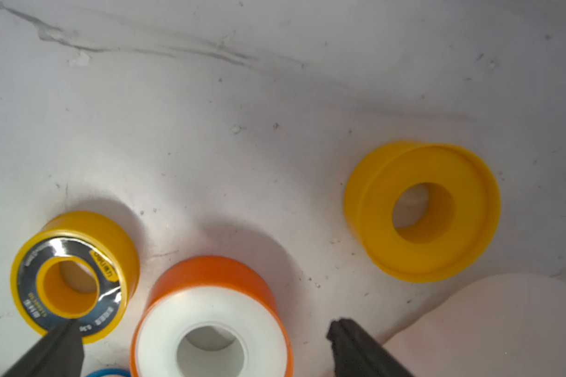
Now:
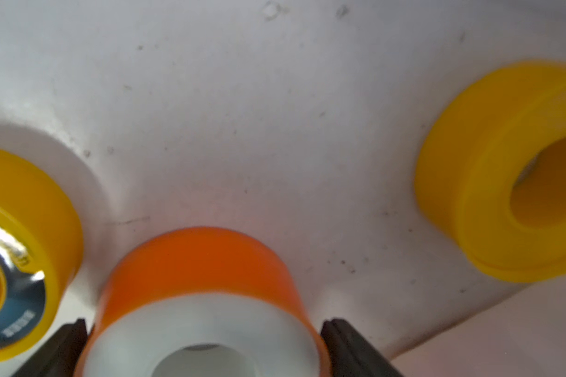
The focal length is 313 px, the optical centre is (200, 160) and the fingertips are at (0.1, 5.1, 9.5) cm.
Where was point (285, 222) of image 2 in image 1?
[264, 251]
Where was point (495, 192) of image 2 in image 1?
[382, 219]
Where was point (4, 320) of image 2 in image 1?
[96, 313]
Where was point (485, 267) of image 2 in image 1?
[390, 271]
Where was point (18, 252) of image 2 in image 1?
[106, 267]
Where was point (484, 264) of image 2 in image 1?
[389, 269]
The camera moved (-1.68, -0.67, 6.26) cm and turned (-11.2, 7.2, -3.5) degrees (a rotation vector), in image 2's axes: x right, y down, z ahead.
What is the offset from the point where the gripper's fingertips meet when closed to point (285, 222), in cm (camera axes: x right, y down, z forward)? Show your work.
In image 1: (264, 251)
Lens distortion: small
Without the rotation = (264, 251) rotated by (11.2, -7.2, 3.5) degrees = (219, 189)
Parallax in x = 219 - 285 = -66 px
Pixels from centre = 219 - 200 = 19 px
Depth = (focal length · move right - pixels from centre · move ahead) / parallax = (313 · (-1.68) - 19 · 6.26) / (-66) = (-525.84 - 118.94) / (-66) = -644.78 / (-66) = 9.8 cm
Right of the camera = (x - centre x) · depth / focal length = (285 - 200) · 9.8 / 313 = 2.7 cm
Down from the camera = (y - centre y) · depth / focal length = (222 - 160) · 9.8 / 313 = 1.9 cm
Offset = (right, down, depth) - fingertips = (2.7, 1.9, 9.8) - (0.1, 5.1, 9.5) = (2.6, -3.2, 0.3) cm
Would the fingertips close on that exact spot? no
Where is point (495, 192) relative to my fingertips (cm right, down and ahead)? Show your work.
In image 1: (382, 219)
Lens distortion: small
Without the rotation = (382, 219) rotated by (11.2, -7.2, 3.5) degrees = (328, 164)
Parallax in x = 328 - 495 = -167 px
Pixels from centre = 328 - 200 = 128 px
Depth = (focal length · move right - pixels from centre · move ahead) / parallax = (313 · (-1.68) - 128 · 6.26) / (-167) = (-525.84 - 801.28) / (-167) = -1327.12 / (-167) = 7.9 cm
Right of the camera = (x - centre x) · depth / focal length = (495 - 200) · 7.9 / 313 = 7.4 cm
Down from the camera = (y - centre y) · depth / focal length = (192 - 160) · 7.9 / 313 = 0.8 cm
Offset = (right, down, depth) - fingertips = (7.4, 0.8, 7.9) - (0.1, 5.1, 9.5) = (7.3, -4.3, -1.6) cm
Would the fingertips close on that exact spot? no
